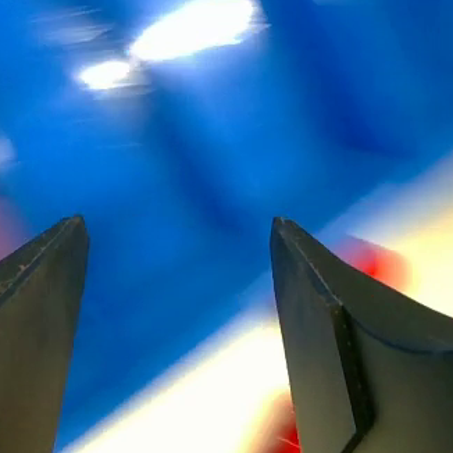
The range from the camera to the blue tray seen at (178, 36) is 11.0 in.
